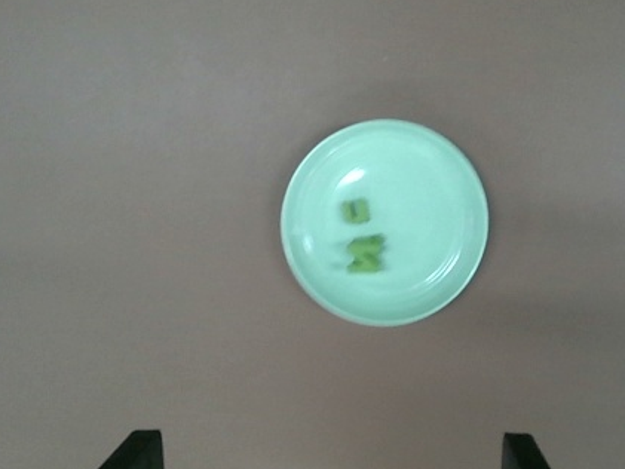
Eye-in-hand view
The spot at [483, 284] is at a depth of 577 mm.
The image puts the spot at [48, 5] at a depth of 590 mm.
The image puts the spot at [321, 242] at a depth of 585 mm.
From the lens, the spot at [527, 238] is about 566 mm away.
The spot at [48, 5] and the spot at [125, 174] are 177 mm apart.
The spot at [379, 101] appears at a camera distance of 565 mm.
